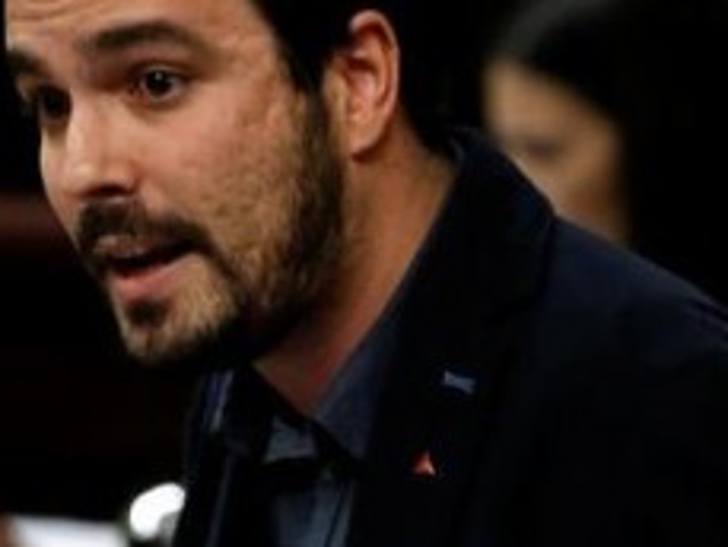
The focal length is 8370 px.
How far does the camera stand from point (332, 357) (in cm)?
369

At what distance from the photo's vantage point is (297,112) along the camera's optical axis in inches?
143

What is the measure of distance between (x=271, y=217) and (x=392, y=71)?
0.32 ft

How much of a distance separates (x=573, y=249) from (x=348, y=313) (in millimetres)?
155

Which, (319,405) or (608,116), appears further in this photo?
(608,116)

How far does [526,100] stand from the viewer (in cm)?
759

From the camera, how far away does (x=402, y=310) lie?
3582 millimetres

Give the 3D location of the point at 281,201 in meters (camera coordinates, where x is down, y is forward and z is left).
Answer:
(-0.03, 3.61, 0.04)

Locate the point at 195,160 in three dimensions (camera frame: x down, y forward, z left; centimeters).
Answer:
(-5, 361, 7)

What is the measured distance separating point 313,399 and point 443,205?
0.12m

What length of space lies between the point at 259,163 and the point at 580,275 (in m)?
0.17

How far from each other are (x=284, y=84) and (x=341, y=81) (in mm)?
52

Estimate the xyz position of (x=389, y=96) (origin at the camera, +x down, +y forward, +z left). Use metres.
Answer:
(-0.08, 3.67, -0.01)

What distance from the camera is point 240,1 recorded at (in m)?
3.60

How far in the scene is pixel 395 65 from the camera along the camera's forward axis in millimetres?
3670

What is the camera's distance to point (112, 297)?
12.1 feet

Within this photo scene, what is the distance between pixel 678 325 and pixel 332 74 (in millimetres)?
322

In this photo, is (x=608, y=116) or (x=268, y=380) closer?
(x=268, y=380)

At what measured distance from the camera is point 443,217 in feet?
11.9

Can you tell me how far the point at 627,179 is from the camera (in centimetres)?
732
